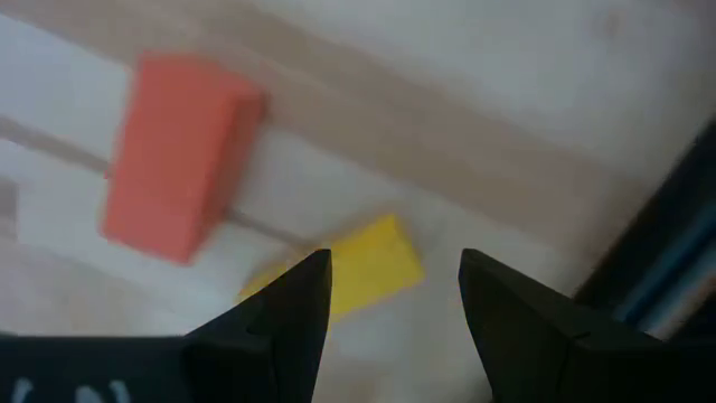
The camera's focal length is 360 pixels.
the point at <322, 255> camera range: 10.0 cm
estimated 3D distance, the yellow block @ <340, 278> to the point at <252, 232>: 4.2 cm
farthest of the point at <472, 333> and the point at <416, 254>: the point at <416, 254>
more remote of the point at <273, 100> and the yellow block @ <340, 278>: the yellow block @ <340, 278>
distance from camera to the point at <252, 232>: 15.1 cm
